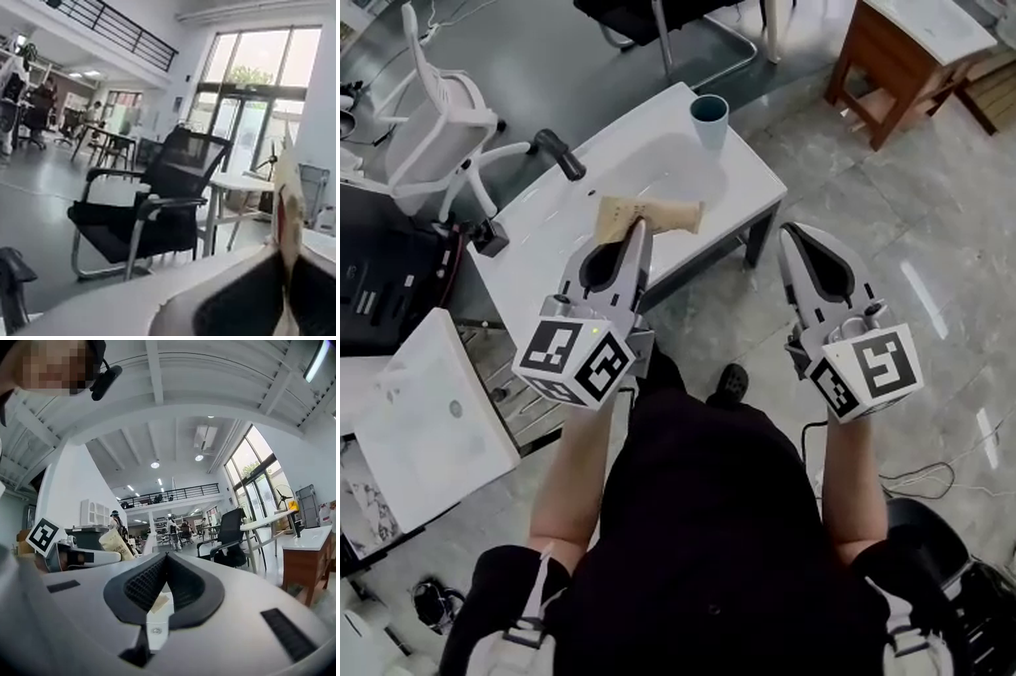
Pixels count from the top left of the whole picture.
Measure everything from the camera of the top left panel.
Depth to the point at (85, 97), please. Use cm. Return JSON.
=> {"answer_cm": 654.7}
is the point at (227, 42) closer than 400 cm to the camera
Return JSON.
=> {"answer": false}
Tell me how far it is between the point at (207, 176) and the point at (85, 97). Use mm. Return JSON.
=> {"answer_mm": 6175}
